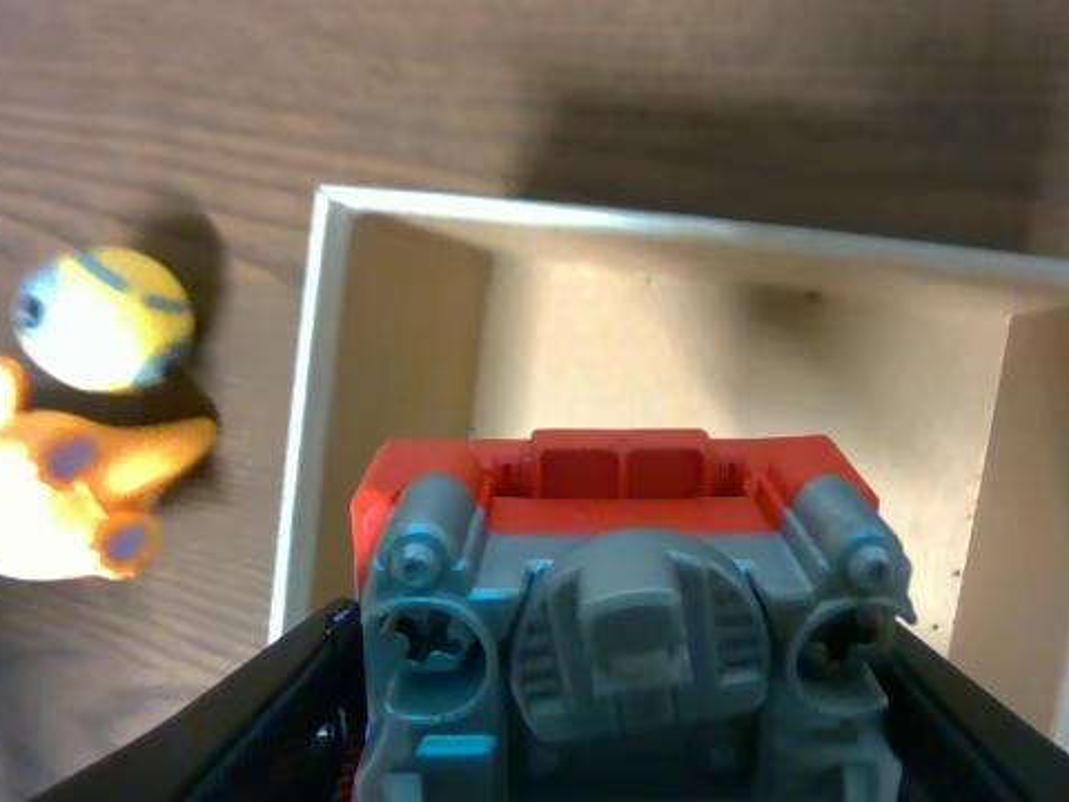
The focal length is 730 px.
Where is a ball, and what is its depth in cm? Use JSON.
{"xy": [105, 324], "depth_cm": 27.1}
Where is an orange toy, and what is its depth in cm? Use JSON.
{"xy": [25, 488], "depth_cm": 26.6}
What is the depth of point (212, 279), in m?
0.315
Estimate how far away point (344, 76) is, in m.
0.295
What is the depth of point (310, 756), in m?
0.070
